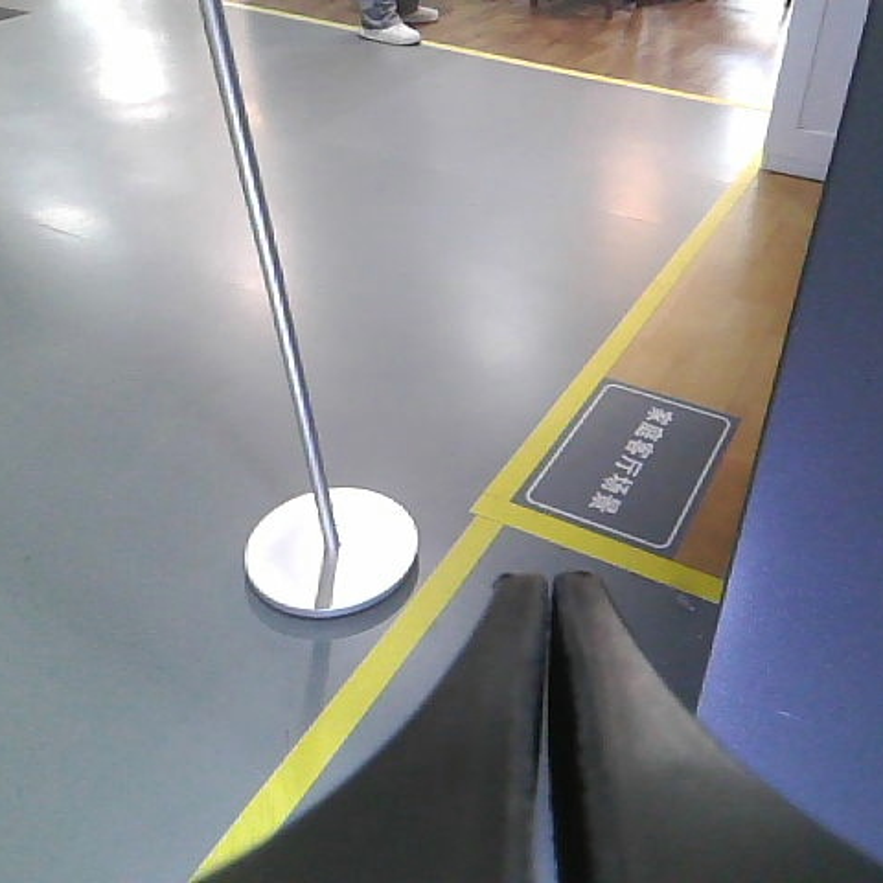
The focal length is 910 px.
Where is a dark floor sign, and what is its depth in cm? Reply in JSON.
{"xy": [624, 473], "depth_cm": 174.5}
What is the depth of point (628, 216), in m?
2.698
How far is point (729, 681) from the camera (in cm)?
66.8
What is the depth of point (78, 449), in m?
1.756
